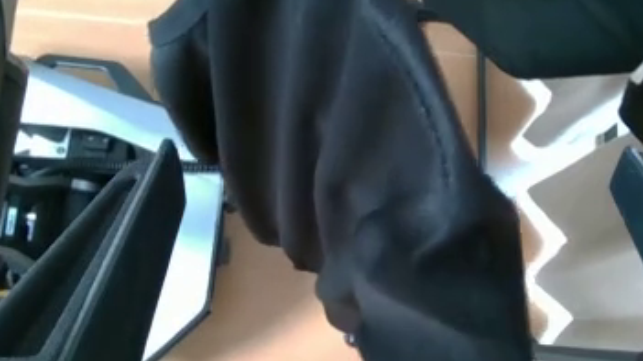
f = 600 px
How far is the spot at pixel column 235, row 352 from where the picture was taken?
~1.170 meters
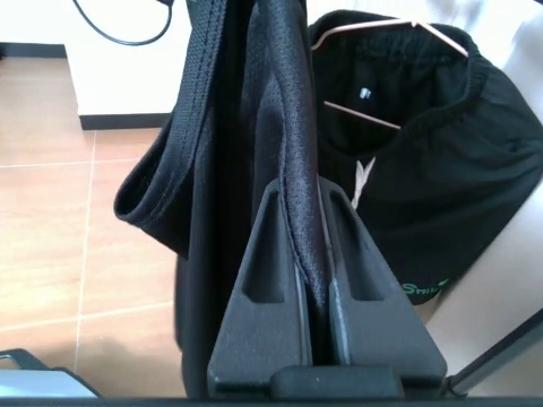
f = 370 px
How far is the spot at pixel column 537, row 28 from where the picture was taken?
~0.438 meters
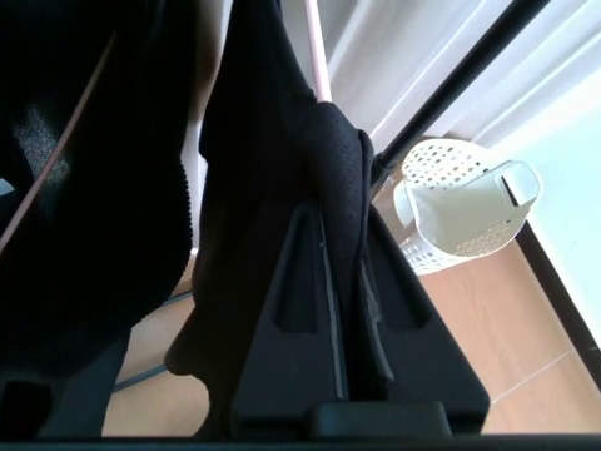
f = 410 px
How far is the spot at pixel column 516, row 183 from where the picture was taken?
~1.171 meters
